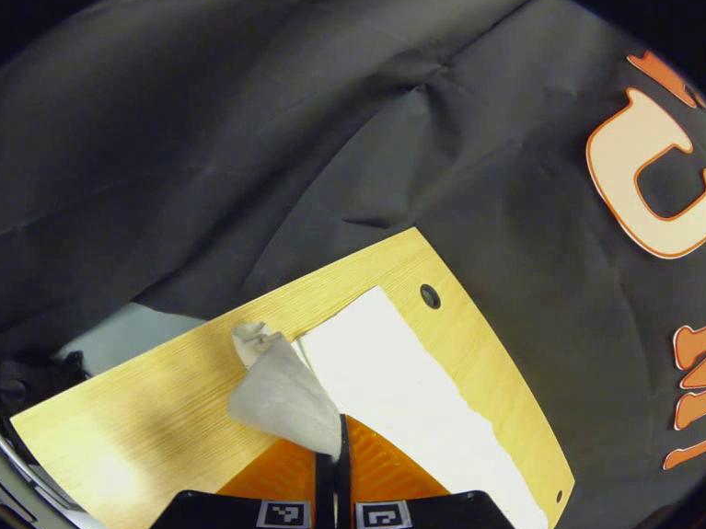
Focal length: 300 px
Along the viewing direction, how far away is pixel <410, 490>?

around 6.5 cm

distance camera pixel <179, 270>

around 73.4 cm

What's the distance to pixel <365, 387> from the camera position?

around 34.2 cm

